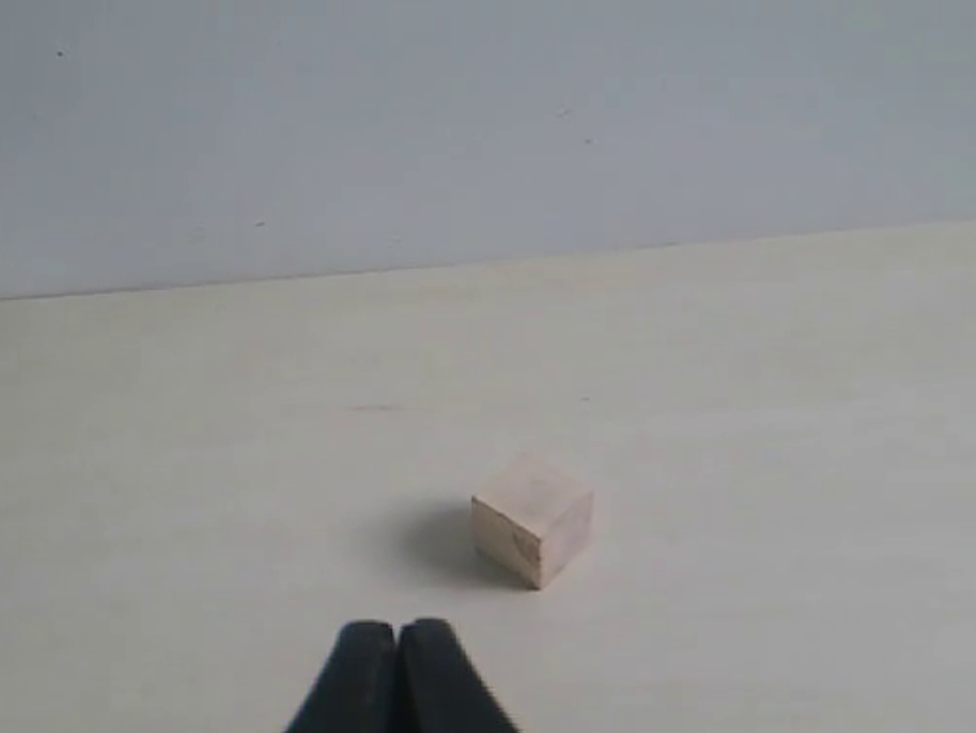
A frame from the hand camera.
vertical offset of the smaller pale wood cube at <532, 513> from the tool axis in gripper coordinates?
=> Move the gripper 111 mm down.
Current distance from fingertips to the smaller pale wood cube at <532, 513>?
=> 312 mm away.
